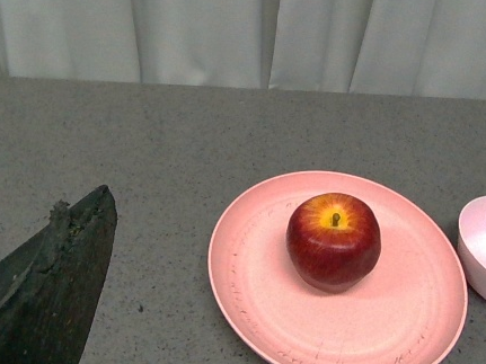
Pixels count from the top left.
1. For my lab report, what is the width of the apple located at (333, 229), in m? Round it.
0.08 metres
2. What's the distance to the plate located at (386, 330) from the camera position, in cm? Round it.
37 centimetres
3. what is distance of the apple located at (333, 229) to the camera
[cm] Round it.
37 centimetres
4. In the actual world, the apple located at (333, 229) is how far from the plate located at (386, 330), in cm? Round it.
10 centimetres
